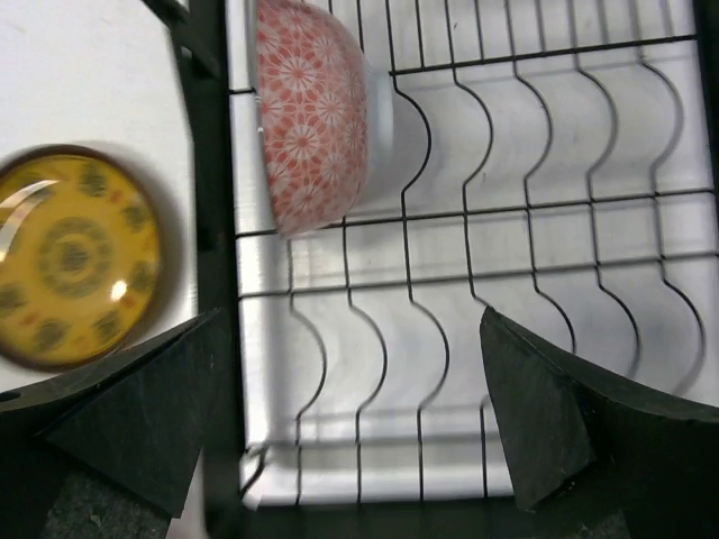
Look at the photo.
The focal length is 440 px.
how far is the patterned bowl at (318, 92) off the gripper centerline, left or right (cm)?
left 1.5 cm
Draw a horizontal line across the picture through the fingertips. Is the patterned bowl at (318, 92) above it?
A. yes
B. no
A. yes
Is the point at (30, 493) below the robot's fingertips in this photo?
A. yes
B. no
A. yes
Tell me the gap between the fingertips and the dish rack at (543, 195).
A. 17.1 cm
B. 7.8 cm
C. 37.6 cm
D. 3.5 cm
A. 17.1 cm
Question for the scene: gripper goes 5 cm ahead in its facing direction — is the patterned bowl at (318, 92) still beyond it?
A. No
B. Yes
B. Yes
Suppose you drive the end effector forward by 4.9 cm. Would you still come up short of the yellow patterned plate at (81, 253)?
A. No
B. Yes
B. Yes
